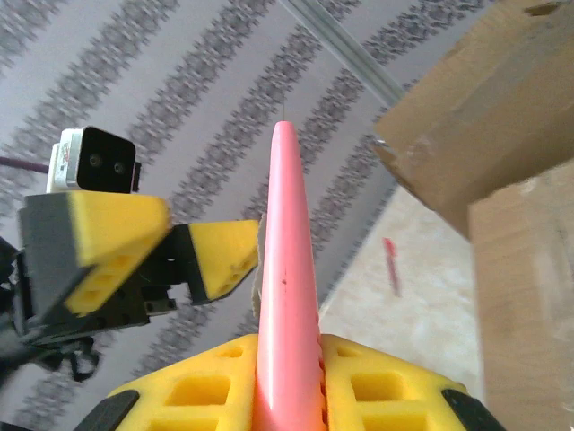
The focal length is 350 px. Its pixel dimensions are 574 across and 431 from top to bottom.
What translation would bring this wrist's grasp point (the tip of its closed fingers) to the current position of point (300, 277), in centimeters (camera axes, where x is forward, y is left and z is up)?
(-1.0, -0.3, 2.2)

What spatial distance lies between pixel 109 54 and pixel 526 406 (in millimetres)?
757

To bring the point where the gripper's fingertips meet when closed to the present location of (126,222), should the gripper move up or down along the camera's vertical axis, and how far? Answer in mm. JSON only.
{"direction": "up", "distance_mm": 34}

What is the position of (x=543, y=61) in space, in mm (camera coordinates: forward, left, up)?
(288, -212, 130)

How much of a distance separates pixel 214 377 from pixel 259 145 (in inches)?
27.85

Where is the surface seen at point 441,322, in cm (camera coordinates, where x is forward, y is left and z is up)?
(47.9, -21.1, -14.1)

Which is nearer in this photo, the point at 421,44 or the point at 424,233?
the point at 424,233

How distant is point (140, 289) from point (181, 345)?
552mm

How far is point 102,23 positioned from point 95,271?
26.15 inches

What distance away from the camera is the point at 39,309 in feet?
0.490

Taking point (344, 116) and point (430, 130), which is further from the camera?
point (344, 116)

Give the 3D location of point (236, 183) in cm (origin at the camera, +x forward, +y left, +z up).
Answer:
(73.8, 10.6, 7.4)

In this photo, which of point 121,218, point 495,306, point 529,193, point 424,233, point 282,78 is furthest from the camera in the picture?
point 282,78

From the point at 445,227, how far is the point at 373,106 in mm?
385

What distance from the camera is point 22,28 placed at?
59.1cm

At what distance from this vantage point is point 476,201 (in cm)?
35.0

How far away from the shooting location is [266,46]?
74.0cm

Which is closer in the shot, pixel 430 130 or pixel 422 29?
pixel 430 130

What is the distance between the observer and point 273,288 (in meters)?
0.081

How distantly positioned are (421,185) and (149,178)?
51.7cm

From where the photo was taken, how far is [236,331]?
2.480 ft

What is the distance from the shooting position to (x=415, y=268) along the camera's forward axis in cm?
58.3

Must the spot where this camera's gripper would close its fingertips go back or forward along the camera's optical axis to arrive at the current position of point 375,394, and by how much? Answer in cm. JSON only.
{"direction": "back", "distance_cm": 2.5}

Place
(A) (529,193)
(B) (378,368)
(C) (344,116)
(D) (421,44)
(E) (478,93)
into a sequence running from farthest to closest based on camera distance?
(C) (344,116), (D) (421,44), (E) (478,93), (A) (529,193), (B) (378,368)

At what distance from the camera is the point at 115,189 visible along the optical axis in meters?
0.243

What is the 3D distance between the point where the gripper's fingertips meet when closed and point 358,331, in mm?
550

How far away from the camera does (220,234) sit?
25.0 centimetres
